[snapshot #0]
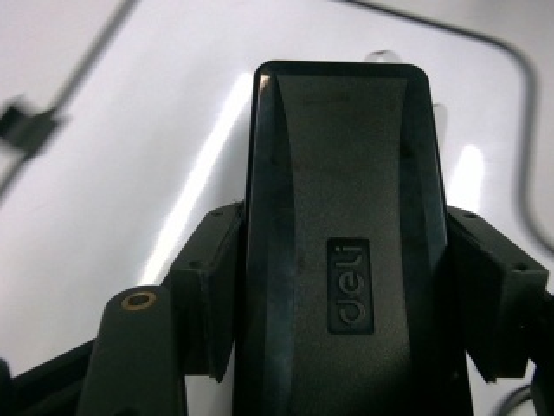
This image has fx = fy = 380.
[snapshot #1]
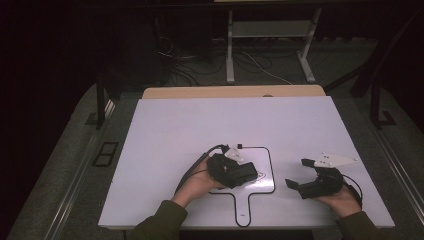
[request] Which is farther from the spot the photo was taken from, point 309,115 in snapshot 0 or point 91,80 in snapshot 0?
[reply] point 91,80 in snapshot 0
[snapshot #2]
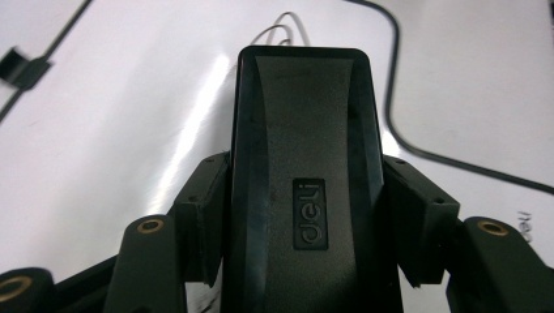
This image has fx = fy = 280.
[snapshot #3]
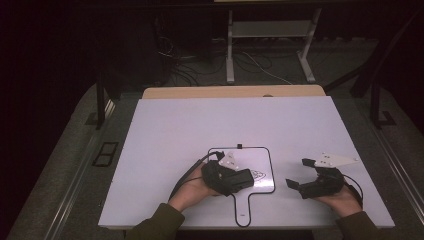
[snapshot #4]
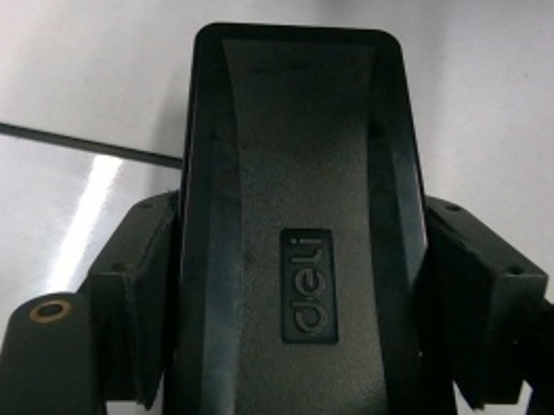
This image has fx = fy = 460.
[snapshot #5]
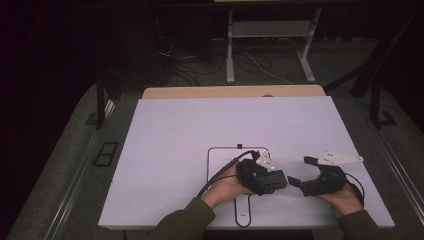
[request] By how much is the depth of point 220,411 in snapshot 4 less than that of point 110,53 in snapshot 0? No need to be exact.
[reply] 8 centimetres
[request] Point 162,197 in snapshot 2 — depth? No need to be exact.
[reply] 11 centimetres
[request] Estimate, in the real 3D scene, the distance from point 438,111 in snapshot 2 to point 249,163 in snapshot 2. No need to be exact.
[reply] 11 centimetres
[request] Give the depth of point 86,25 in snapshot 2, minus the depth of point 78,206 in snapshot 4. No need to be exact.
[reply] 3 centimetres
